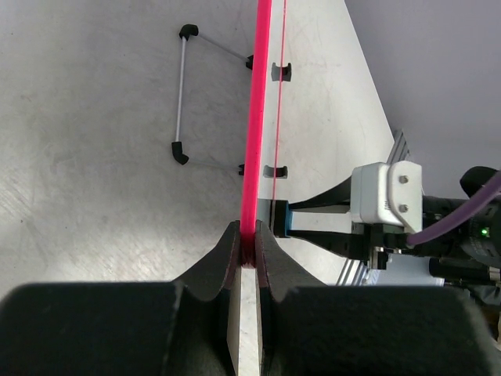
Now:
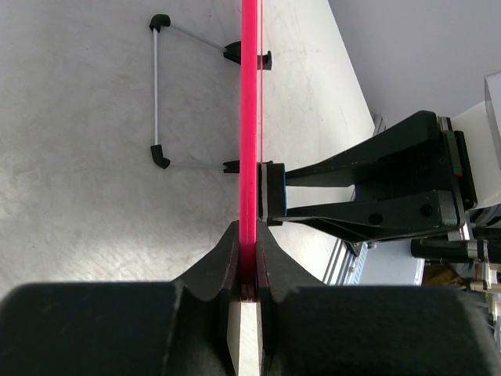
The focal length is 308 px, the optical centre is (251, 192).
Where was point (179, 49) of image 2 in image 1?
[206, 58]
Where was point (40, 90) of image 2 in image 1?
[81, 89]
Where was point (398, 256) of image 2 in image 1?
[416, 275]
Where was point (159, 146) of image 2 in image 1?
[179, 143]
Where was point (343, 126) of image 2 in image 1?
[361, 138]
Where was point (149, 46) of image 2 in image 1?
[178, 54]
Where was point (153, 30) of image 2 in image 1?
[182, 38]
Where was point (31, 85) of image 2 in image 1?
[75, 85]
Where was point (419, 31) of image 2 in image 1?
[441, 48]
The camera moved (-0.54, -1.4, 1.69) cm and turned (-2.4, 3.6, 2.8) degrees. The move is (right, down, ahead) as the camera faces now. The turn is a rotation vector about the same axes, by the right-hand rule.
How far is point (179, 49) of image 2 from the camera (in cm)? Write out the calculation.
Same point in image 1: (206, 58)
Lens distortion: small
Without the rotation = (206, 58) rotated by (2.4, -3.6, -2.8) degrees = (178, 44)
Shift in y = 44 − 49 = -5 px, too small to triangulate
Estimated depth ≈ 33.5 cm
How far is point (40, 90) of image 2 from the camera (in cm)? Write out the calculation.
Same point in image 1: (81, 89)
Lens distortion: small
Without the rotation = (81, 89) rotated by (2.4, -3.6, -2.8) degrees = (46, 80)
Shift in y = 80 − 90 = -10 px
Pixels from centre = 80 − 192 = -112 px
Depth = (focal length × move down − pixels from centre × move ahead) / shift = (308 × (-1.4) − (-112) × 1.69) / (-10) = (-431.2 − (-189.28)) / (-10) = -241.92 / (-10) = 24.2 cm
